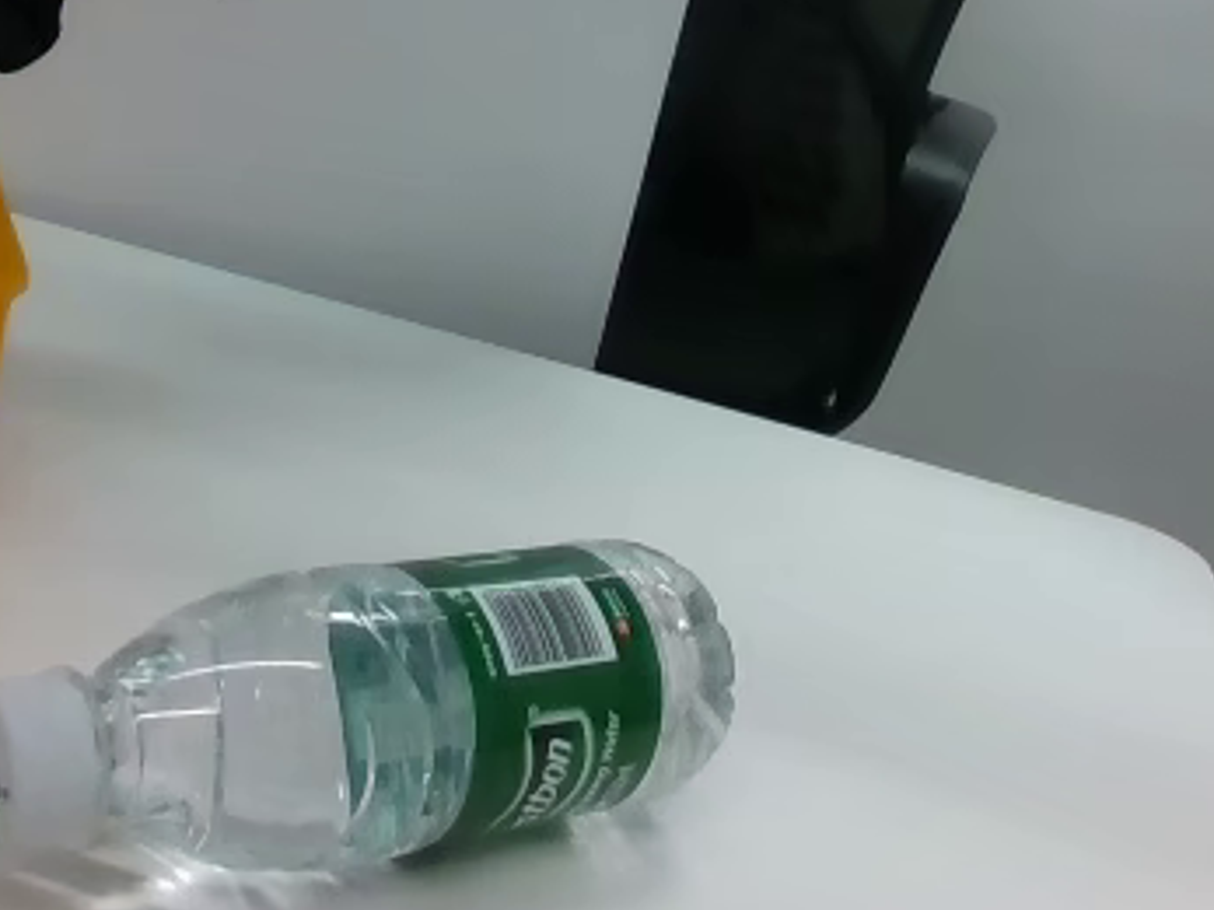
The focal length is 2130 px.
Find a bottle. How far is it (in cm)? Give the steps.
Location: (341, 715)
Endpoints: (316, 570), (361, 861)
Size in the image = √((361 − 316)² + (861 − 570)²) = 294 px
Physical size ≈ 5.8 cm
Distance = focal length × physical size / size in the image = 2130 × 5.8 / 294 = 42.0 cm
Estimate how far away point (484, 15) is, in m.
0.832
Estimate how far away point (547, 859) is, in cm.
46.8
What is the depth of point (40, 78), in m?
0.852
